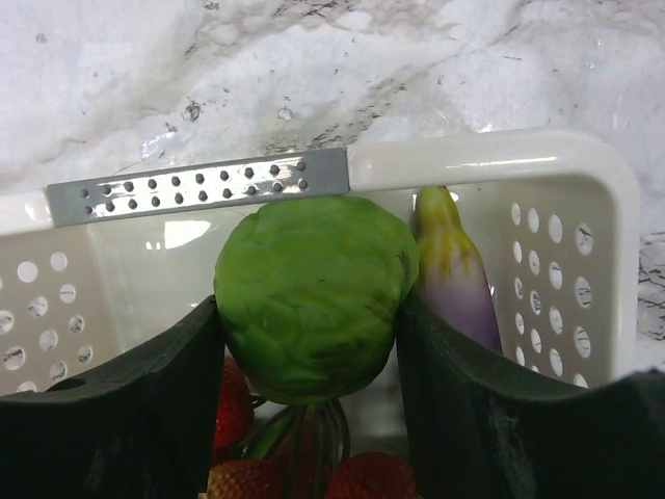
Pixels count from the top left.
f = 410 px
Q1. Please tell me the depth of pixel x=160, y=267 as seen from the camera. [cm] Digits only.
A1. 19

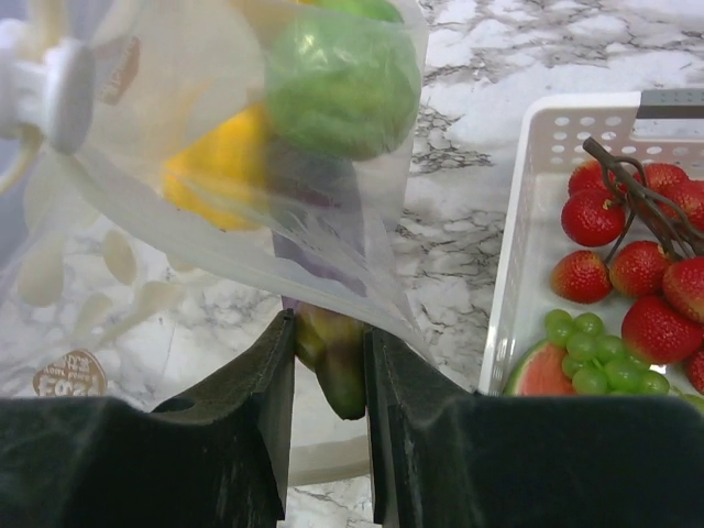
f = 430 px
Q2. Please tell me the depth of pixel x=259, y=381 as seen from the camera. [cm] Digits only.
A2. 9

